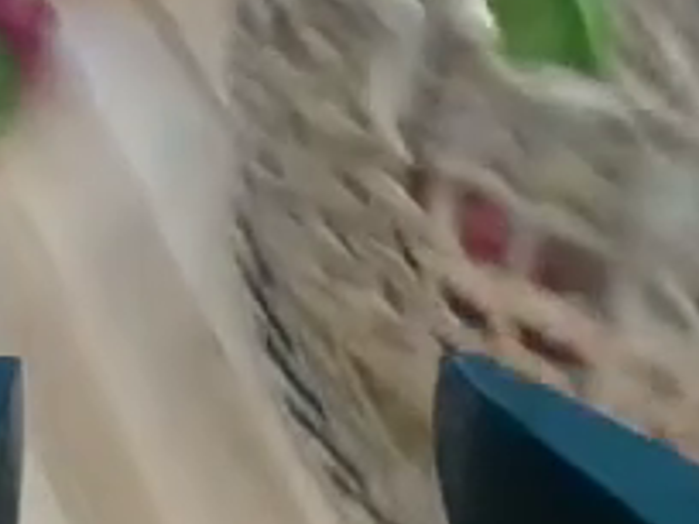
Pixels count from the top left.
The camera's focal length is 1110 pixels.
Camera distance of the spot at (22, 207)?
About 0.415 m.
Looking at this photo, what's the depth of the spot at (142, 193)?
About 0.427 m.
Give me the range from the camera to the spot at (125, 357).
About 0.393 m.
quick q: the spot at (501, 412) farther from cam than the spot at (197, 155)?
No.
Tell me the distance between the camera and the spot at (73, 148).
About 0.432 m.
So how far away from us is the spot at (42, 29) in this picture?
About 0.433 m.
